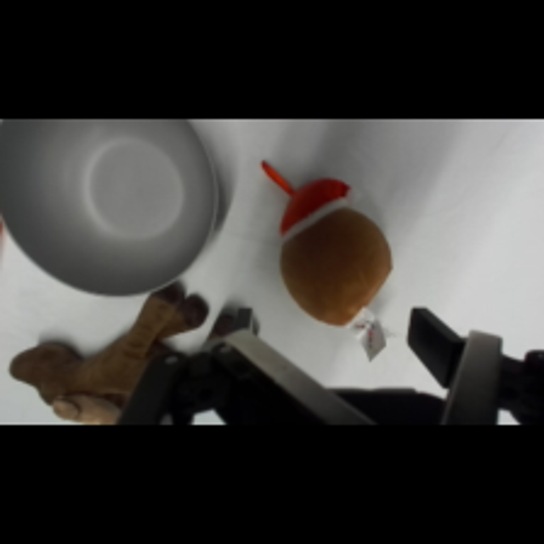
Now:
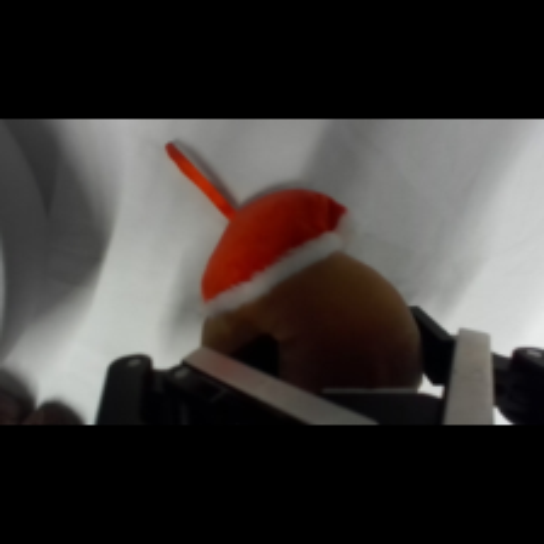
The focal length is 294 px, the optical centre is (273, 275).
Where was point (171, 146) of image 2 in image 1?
[263, 162]
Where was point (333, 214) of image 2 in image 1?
[344, 190]
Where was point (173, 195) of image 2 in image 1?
[263, 185]
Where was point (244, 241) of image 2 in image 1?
[300, 205]
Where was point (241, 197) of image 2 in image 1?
[297, 186]
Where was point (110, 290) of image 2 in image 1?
[229, 234]
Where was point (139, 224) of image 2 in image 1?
[246, 200]
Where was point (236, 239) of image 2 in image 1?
[297, 205]
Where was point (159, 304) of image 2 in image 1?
[252, 243]
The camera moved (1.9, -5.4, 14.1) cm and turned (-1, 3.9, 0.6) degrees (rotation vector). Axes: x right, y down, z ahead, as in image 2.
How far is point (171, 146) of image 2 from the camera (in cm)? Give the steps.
In image 1: (263, 162)
Lens distortion: small
Without the rotation = (263, 162) rotated by (1, -3.9, -0.6) degrees = (242, 156)
Parallax in x = 242 - 171 = 71 px
Pixels from centre = 242 - 273 = -31 px
Depth = (focal length × move right - pixels from centre × move ahead) / parallax = (294 × 1.9 - (-31) × 14.1) / 71 = (558.6 - (-437.1)) / 71 = 995.7 / 71 = 14.0 cm
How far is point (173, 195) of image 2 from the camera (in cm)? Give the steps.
In image 1: (263, 185)
Lens distortion: small
Without the rotation = (263, 185) rotated by (1, -3.9, -0.6) degrees = (242, 179)
Parallax in x = 242 - 173 = 69 px
Pixels from centre = 242 - 273 = -31 px
Depth = (focal length × move right - pixels from centre × move ahead) / parallax = (294 × 1.9 - (-31) × 14.1) / 69 = (558.6 - (-437.1)) / 69 = 995.7 / 69 = 14.4 cm
